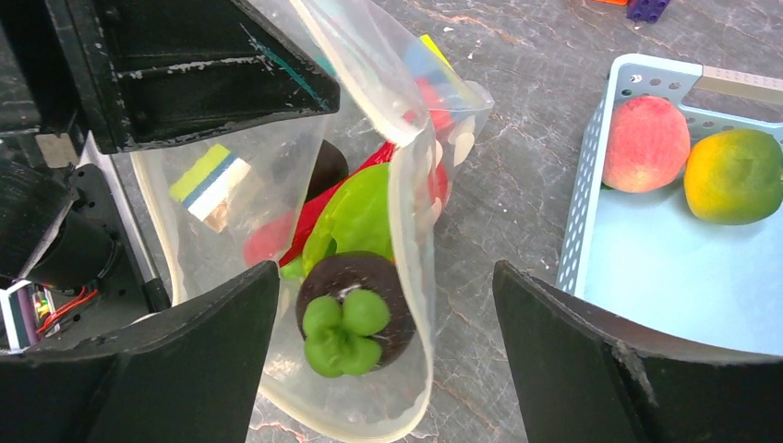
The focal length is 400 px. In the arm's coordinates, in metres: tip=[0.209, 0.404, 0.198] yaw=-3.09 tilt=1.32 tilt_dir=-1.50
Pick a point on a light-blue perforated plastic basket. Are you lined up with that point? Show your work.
Light-blue perforated plastic basket: at (683, 274)
Spot straight below the gripper: (391, 303)
Offset right in the picture ≈ 0.234 m
Offset up in the picture ≈ 0.050 m
Picture right, in the arm's axes = (cos(yaw), sin(yaw)) = (cos(-3.09), sin(-3.09)) = (-0.999, -0.052)
Picture up, in the arm's axes = (-sin(yaw), cos(yaw)) = (0.052, -0.999)
Move = offset right × picture right + offset up × picture up = 0.234 × (-0.999, -0.052) + 0.050 × (0.052, -0.999) = (-0.231, -0.062) m
Goal = tip + move = (0.209, 0.404) + (-0.231, -0.062) = (-0.022, 0.342) m
Length of the move = √((-0.231)² + (-0.062)²) = 0.239 m
Lined up (within 0.02 m)? 0.239 ≥ 0.02, so no
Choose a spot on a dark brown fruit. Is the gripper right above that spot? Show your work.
Dark brown fruit: at (360, 269)
Spot straight below the gripper: (391, 303)
Offset right in the picture ≈ -0.016 m
Offset up in the picture ≈ 0.017 m
Picture right, in the arm's axes = (cos(yaw), sin(yaw)) = (cos(-3.09), sin(-3.09)) = (-0.999, -0.052)
Picture up, in the arm's axes = (-sin(yaw), cos(yaw)) = (0.052, -0.999)
Move = offset right × picture right + offset up × picture up = -0.016 × (-0.999, -0.052) + 0.017 × (0.052, -0.999) = (0.017, -0.016) m
Goal = tip + move = (0.209, 0.404) + (0.017, -0.016) = (0.226, 0.388) m
Length of the move = √(0.017² + (-0.016)²) = 0.023 m
Lined up (within 0.02 m)? 0.023 ≥ 0.02, so no
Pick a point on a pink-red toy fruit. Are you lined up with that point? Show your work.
Pink-red toy fruit: at (648, 148)
Spot straight below the gripper: (391, 303)
Offset right in the picture ≈ 0.193 m
Offset up in the picture ≈ 0.131 m
Picture right, in the arm's axes = (cos(yaw), sin(yaw)) = (cos(-3.09), sin(-3.09)) = (-0.999, -0.052)
Picture up, in the arm's axes = (-sin(yaw), cos(yaw)) = (0.052, -0.999)
Move = offset right × picture right + offset up × picture up = 0.193 × (-0.999, -0.052) + 0.131 × (0.052, -0.999) = (-0.186, -0.141) m
Goal = tip + move = (0.209, 0.404) + (-0.186, -0.141) = (0.023, 0.263) m
Length of the move = √((-0.186)² + (-0.141)²) = 0.233 m
Lined up (within 0.02 m)? 0.233 ≥ 0.02, so no
